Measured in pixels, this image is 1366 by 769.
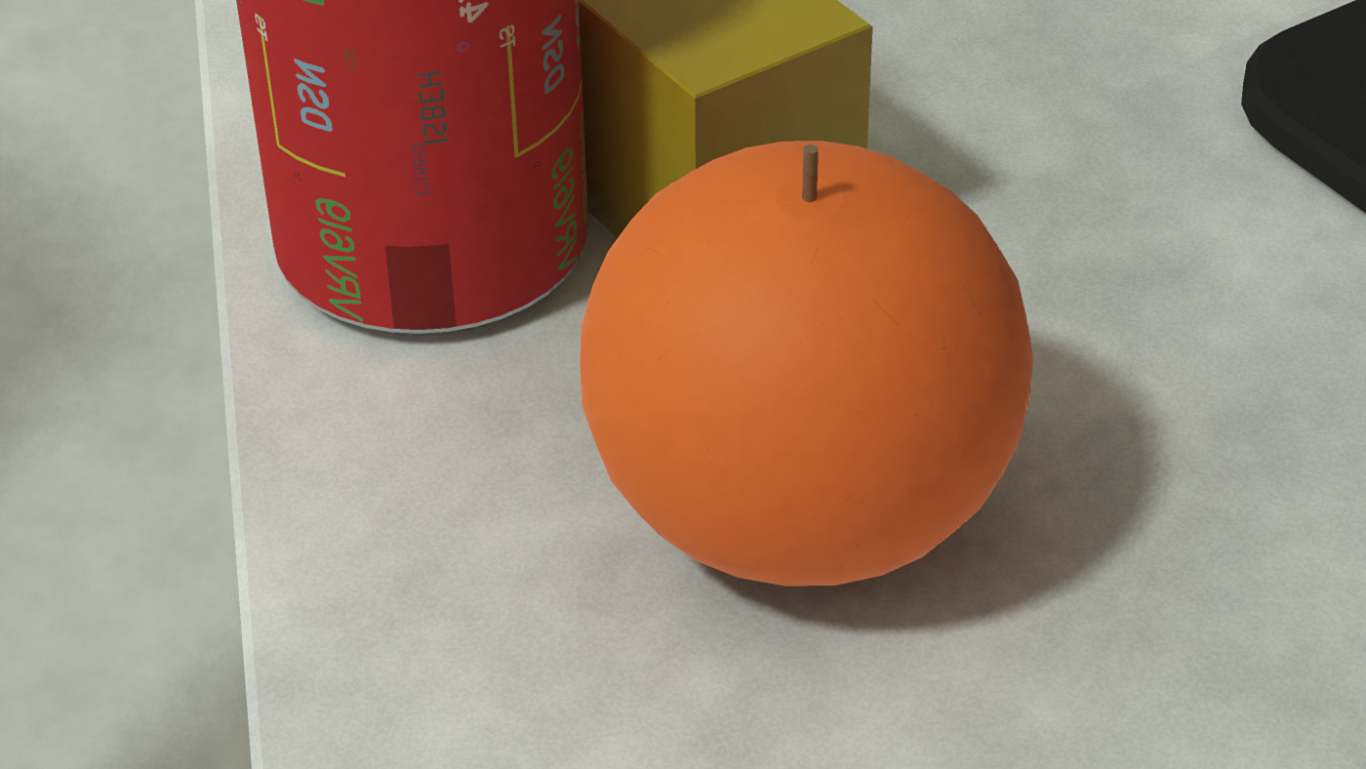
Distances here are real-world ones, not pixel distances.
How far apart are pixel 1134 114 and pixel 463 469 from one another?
18.3cm

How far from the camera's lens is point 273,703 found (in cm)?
44.2

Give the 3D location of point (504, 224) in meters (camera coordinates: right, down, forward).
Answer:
(-0.035, -0.031, 0.498)

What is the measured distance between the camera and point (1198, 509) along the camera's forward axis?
1.558ft

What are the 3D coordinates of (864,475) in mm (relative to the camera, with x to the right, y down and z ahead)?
(30, 15, 417)

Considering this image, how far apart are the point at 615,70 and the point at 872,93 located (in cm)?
9.0

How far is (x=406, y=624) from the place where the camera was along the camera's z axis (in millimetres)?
455

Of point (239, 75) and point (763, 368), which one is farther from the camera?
point (239, 75)

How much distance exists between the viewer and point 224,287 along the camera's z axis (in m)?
0.527

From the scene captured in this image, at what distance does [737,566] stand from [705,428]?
0.103ft

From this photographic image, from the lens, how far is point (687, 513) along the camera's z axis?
429 millimetres

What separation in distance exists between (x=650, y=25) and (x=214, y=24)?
14.5 centimetres

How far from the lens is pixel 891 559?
434 mm

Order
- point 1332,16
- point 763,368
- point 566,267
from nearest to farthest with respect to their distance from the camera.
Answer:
point 763,368 → point 566,267 → point 1332,16

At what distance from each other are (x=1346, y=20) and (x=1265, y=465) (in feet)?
0.467

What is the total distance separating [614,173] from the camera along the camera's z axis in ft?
1.726

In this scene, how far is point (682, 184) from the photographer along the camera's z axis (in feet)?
1.445

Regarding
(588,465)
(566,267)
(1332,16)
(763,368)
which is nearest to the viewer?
(763,368)

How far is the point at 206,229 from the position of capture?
1542 mm

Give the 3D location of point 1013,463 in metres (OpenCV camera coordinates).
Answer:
(0.063, 0.015, 0.485)

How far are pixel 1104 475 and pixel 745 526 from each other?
0.297ft

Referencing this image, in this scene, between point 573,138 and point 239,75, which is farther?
point 239,75
